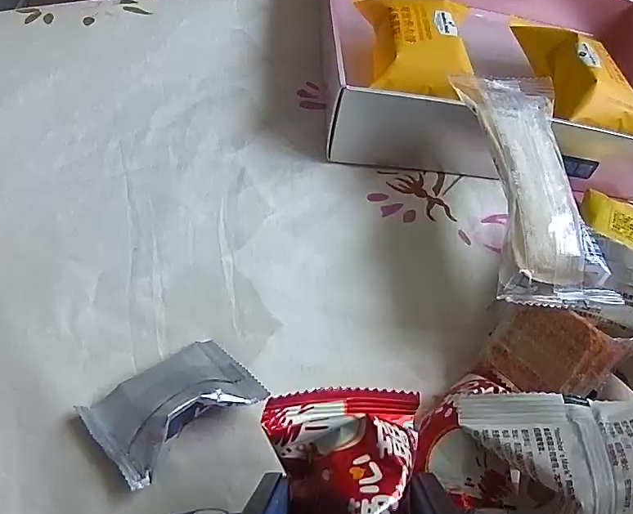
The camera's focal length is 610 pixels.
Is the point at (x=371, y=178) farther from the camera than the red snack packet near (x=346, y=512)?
Yes
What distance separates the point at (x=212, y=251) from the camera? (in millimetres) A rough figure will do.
259 mm
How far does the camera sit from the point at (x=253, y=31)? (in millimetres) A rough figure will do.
365 mm
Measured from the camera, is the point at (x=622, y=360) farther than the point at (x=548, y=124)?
No
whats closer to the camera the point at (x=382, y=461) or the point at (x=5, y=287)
The point at (x=382, y=461)
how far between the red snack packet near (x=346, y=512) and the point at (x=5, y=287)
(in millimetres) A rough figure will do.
179 mm
